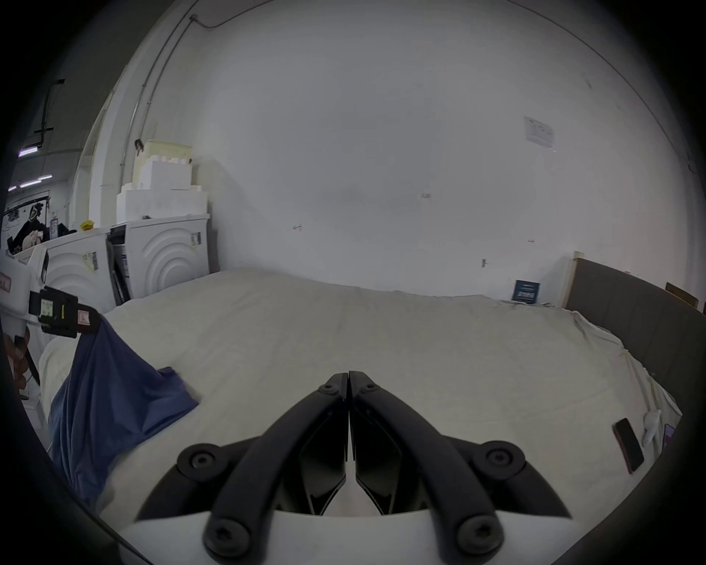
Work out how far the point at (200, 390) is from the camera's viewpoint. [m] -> 0.292 meters from the camera.
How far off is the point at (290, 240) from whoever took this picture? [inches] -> That's 43.5 inches.
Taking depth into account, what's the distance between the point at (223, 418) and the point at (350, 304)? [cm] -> The distance is about 57.4 centimeters.
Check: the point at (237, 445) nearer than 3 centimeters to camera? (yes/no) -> no
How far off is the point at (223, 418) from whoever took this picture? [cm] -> Around 25.3 centimeters.
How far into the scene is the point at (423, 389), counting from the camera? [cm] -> Depth: 36.5 centimeters.
